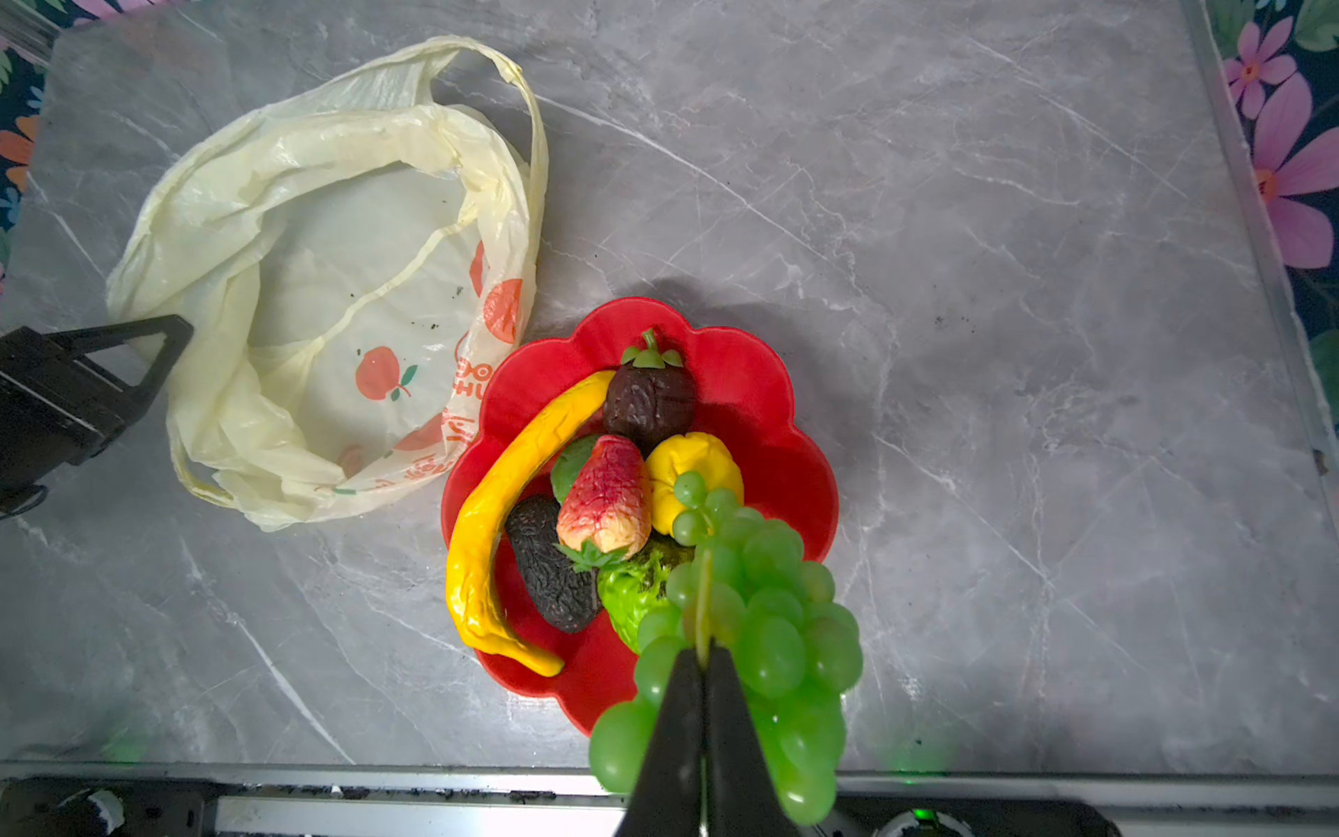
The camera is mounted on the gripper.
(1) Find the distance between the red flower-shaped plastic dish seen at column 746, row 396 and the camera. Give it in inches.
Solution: 12.4
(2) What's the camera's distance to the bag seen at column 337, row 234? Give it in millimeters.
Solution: 432
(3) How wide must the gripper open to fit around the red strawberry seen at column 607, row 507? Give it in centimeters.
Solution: 4.2
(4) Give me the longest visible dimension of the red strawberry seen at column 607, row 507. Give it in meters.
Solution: 0.063
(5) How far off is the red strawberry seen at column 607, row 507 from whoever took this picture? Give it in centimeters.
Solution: 24.2
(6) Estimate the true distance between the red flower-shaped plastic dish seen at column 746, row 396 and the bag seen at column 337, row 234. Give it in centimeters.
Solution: 40.9
